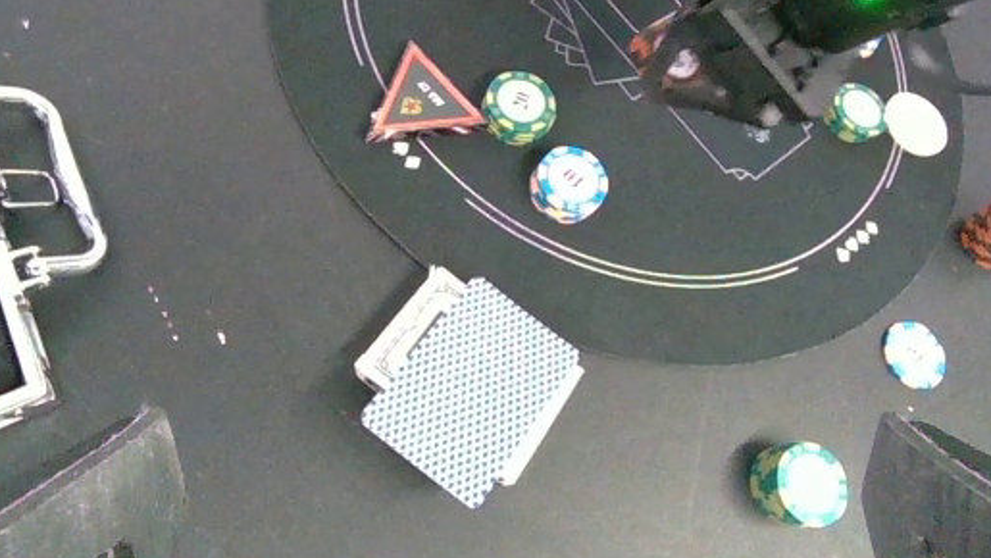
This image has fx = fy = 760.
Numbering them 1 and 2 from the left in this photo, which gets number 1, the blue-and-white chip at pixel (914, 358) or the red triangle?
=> The red triangle
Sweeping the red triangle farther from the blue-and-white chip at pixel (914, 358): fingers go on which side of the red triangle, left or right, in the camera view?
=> Right
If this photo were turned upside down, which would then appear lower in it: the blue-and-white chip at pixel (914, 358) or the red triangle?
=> The red triangle
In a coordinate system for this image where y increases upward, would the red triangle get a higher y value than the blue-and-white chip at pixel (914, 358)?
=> Yes
